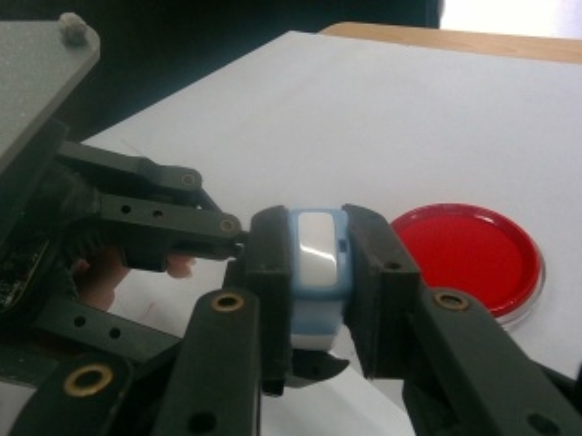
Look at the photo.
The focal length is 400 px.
1. What's the distance from my viewpoint to the red dish at pixel (464,253)? Use centimeters. Round it. Don't use digits.
Twenty centimetres
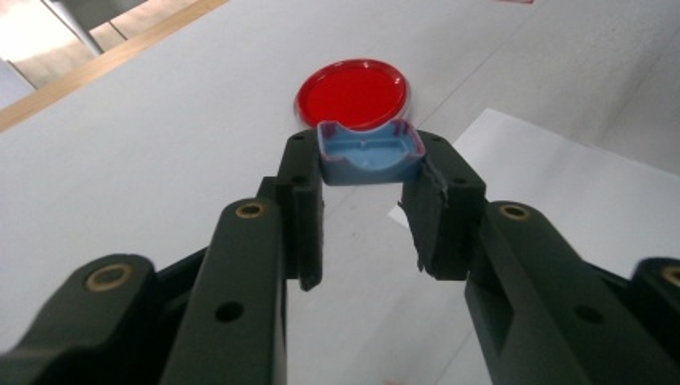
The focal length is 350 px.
2. What's the distance from my viewpoint to the point at (40,297)? Use centimeters. Round it. Don't use digits.
Nineteen centimetres
